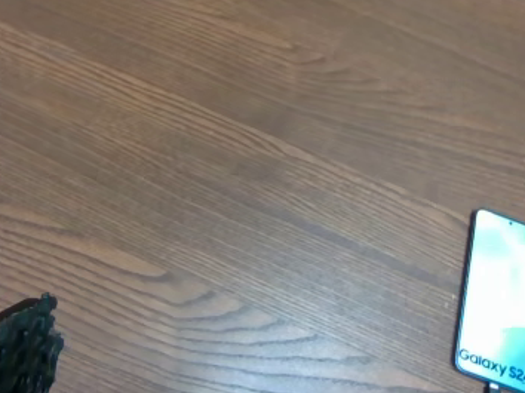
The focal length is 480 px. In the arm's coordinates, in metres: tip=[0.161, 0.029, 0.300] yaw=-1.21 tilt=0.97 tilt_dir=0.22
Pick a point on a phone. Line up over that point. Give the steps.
Phone: at (502, 303)
Where the gripper would land: (197, 391)
Error right in the image ≈ 0.266 m
Error up in the image ≈ 0.077 m
Image right, in the arm's axes = (cos(yaw), sin(yaw)) = (cos(-1.21), sin(-1.21)) = (0.353, -0.936)
Image up, in the arm's axes = (-sin(yaw), cos(yaw)) = (0.936, 0.353)
Move = error right · image right + error up · image up = 0.266 · (0.353, -0.936) + 0.077 · (0.936, 0.353) = (0.166, -0.222) m
Target = tip + move = (0.161, 0.029) + (0.166, -0.222) = (0.327, -0.193) m
Distance to move = √(0.166² + (-0.222)²) = 0.277 m
Lined up to begin with (within 0.02 m)? 0.277 ≥ 0.02, so no
